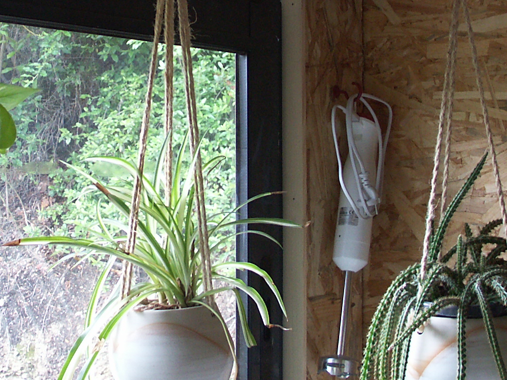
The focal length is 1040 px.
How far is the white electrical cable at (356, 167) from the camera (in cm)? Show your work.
Opposite edges: (375, 96), (358, 216)
Physical size ~ 17.6 cm
Size in pixels = sqrt((375 - 358)**2 + (216 - 96)**2) = 121 px
Depth = focal length * physical size / size in pixels = 1040 * 17.6 / 121 = 151.3 cm
